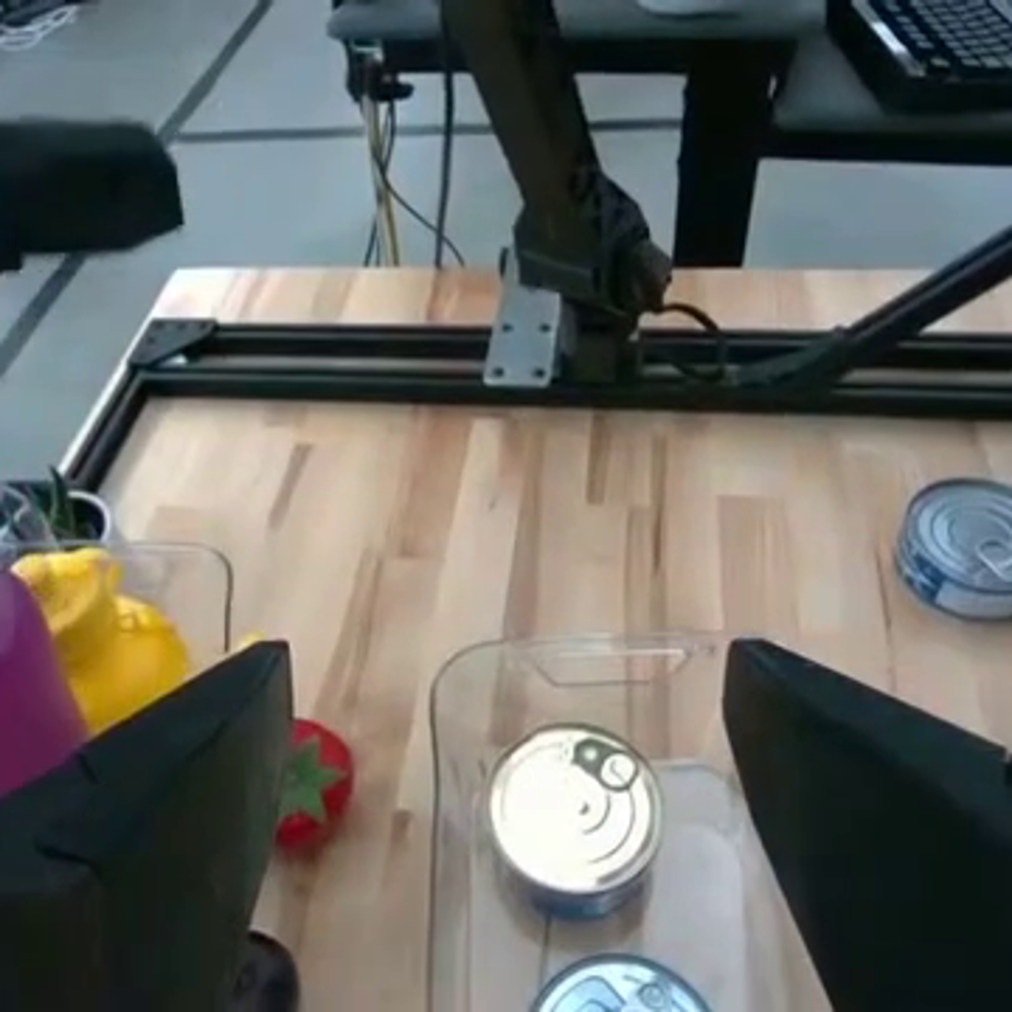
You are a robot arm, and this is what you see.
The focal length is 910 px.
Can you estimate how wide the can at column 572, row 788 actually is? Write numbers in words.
Eight centimetres

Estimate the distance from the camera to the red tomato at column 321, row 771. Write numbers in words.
Forty-five centimetres

